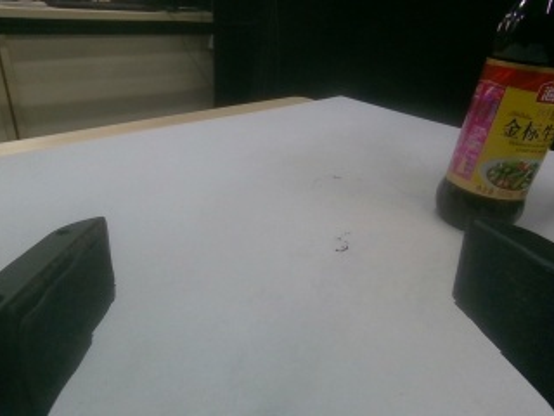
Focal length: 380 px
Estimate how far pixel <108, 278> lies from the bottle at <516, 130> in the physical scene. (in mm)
299 mm.
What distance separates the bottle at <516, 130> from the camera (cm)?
28.3 cm.
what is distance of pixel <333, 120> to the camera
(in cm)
58.4 cm.
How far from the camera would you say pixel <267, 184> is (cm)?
36.6 cm.
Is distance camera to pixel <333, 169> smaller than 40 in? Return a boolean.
True
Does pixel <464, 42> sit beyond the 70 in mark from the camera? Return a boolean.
False
